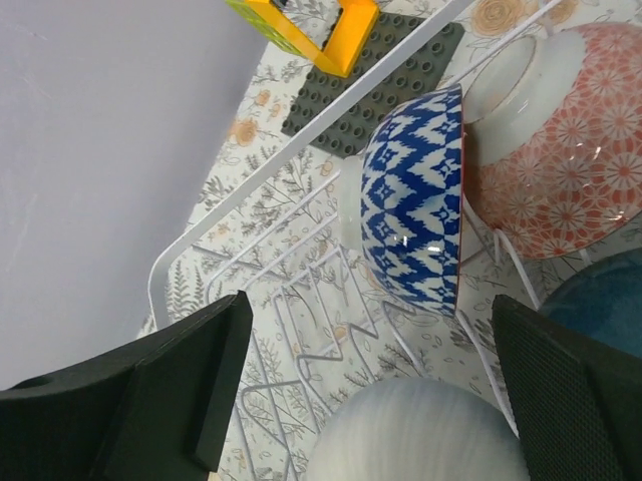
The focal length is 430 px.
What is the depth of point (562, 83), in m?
0.164
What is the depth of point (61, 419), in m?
0.060
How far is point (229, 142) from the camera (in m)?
0.445
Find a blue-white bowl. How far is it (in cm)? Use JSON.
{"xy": [412, 154], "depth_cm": 17.3}
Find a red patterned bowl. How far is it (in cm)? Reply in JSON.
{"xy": [590, 99], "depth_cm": 15.8}
